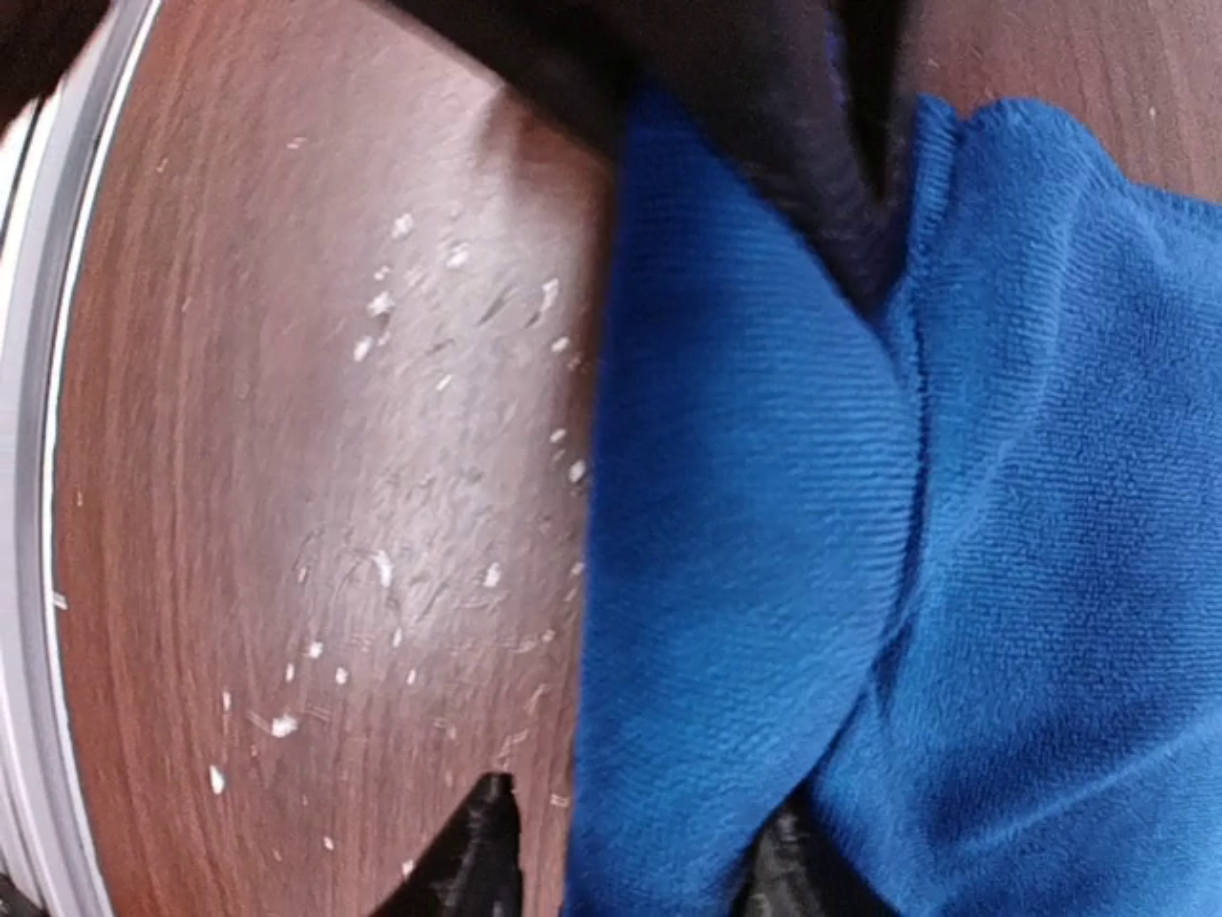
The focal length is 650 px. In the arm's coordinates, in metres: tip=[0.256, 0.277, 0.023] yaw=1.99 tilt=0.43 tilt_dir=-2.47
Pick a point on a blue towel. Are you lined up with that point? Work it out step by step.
Blue towel: at (829, 568)
Going straight down, the gripper lands at: (630, 801)
Gap right in the picture: about 0.025 m
Gap up in the picture: about 0.041 m
Picture right, in the arm's axes = (cos(yaw), sin(yaw)) = (cos(1.99), sin(1.99)) = (-0.407, 0.913)
Picture up, in the arm's axes = (-sin(yaw), cos(yaw)) = (-0.913, -0.407)
Move = gap right * picture right + gap up * picture up = 0.025 * (-0.407, 0.913) + 0.041 * (-0.913, -0.407) = (-0.048, 0.006) m
New position = tip + move = (0.256, 0.277) + (-0.048, 0.006) = (0.208, 0.283) m
Distance to move = sqrt((-0.048)^2 + 0.006^2) = 0.048 m
Lined up (within 0.02 m)? 0.048 >= 0.02, so no
